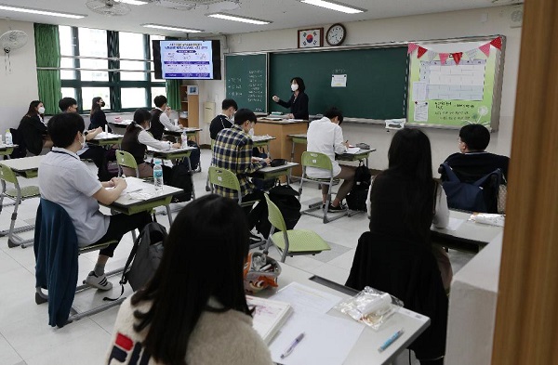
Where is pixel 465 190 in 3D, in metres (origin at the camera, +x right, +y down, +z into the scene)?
(1.22, 0.05, 2.95)

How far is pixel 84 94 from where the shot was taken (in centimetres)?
953

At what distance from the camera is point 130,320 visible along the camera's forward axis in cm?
110

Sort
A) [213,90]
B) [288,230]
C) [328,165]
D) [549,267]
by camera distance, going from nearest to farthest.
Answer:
[549,267], [288,230], [328,165], [213,90]

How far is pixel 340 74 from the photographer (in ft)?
26.1

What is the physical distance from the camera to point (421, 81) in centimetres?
705

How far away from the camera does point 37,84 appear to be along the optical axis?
8688 mm

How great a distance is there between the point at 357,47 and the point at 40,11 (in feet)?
16.9

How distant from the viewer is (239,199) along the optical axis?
13.6 feet

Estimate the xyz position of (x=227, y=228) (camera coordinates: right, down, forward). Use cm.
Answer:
(-12, 10, 103)

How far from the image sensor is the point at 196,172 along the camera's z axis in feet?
25.7

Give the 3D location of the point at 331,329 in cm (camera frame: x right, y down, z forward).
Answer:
(17, 49, 150)

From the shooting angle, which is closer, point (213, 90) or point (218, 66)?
point (218, 66)

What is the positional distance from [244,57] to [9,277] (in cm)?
695

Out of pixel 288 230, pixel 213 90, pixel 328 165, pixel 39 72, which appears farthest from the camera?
pixel 213 90

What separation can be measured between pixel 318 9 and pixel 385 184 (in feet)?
17.4

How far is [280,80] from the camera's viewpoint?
891 cm

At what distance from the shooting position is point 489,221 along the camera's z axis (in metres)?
2.62

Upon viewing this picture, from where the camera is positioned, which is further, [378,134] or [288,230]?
[378,134]

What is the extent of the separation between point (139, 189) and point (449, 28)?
550cm

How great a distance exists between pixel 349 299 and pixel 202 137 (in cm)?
965

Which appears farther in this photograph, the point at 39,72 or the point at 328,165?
the point at 39,72

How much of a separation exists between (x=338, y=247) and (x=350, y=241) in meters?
0.25
